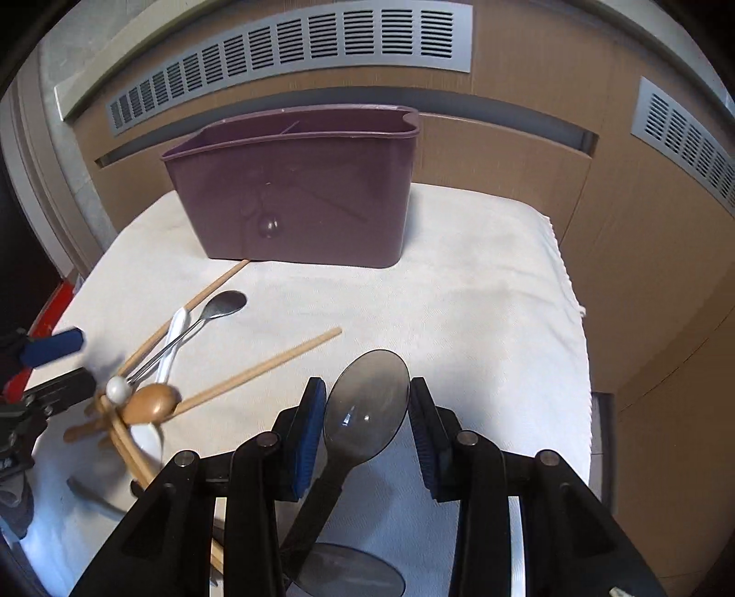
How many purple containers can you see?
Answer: Just one
Please estimate how far the cloth-covered table seen at 482,285 lies from the purple divided utensil holder seen at 299,193.
Answer: Just about 14.1 cm.
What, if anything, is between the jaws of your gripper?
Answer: The bowl of a smoky, see-through spoon is between the jaws.
Camera-to-smoky translucent spoon seen at 367,403 range?
Answer: It's roughly 11.5 cm from the lens.
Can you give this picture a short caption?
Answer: A robot gripper works above a pile of spoons and sticks on a white cloth, with a purple container behind.
